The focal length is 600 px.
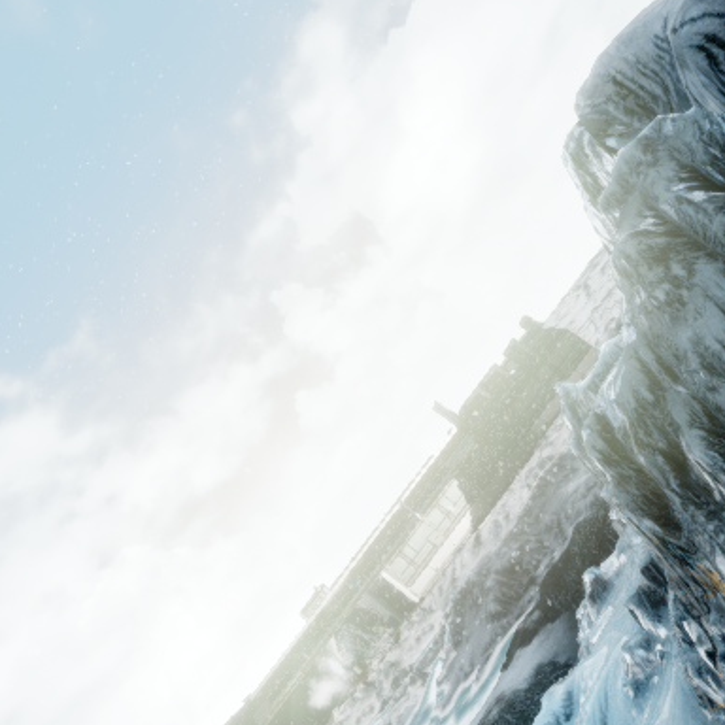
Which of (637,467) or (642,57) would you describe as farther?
(642,57)

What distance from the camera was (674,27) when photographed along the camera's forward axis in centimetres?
510

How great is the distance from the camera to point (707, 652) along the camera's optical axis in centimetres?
509

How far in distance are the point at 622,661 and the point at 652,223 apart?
16.7 feet

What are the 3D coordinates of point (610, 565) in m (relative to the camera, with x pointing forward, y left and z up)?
(9.50, -3.94, -3.27)

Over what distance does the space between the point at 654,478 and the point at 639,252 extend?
5.94 ft

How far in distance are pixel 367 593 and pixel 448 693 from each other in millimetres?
17119

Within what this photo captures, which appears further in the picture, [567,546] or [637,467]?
[567,546]

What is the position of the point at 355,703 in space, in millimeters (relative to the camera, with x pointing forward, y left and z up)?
(29286, 307, -17593)

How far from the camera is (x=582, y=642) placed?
31.9 ft

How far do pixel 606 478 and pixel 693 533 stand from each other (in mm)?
836

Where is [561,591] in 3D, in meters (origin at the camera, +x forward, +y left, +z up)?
(12.63, -4.24, -4.94)

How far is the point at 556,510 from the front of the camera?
62.4 feet

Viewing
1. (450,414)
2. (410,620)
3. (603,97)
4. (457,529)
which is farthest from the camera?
(450,414)

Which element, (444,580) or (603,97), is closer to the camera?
(603,97)

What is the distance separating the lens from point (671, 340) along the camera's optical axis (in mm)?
4792

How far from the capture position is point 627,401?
4989mm

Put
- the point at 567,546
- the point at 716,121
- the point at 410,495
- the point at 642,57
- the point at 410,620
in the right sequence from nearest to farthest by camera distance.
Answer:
the point at 716,121 < the point at 642,57 < the point at 567,546 < the point at 410,620 < the point at 410,495

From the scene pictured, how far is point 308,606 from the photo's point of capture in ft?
131

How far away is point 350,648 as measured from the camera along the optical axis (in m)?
41.5

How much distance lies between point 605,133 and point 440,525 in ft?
102

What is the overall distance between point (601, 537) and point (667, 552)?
8163 mm

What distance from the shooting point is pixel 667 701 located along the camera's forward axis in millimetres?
6022
